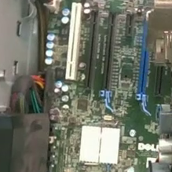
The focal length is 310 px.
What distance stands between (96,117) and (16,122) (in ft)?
0.39

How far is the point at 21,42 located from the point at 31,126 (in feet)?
0.29

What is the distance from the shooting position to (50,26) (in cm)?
38.0

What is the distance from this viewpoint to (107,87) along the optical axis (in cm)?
35.7

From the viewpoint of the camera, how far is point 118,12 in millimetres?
367

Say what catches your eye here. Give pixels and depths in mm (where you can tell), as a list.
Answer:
- motherboard (111, 73): 363 mm
- gpu (166, 159)

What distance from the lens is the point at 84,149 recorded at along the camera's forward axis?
356 millimetres

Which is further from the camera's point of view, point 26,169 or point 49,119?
point 49,119

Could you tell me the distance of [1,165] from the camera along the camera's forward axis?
0.25 meters

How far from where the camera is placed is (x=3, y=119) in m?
0.25

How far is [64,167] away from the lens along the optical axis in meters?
0.37

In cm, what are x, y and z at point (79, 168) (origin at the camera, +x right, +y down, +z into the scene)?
(-0.8, 9.7, 36.4)

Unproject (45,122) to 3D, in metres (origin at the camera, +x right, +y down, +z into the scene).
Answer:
(-0.041, 0.039, 0.338)

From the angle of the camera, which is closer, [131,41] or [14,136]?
[14,136]

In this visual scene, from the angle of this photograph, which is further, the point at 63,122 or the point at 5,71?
the point at 63,122

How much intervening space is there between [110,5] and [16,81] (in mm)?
139

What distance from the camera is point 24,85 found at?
0.31 m

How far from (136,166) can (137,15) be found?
177mm
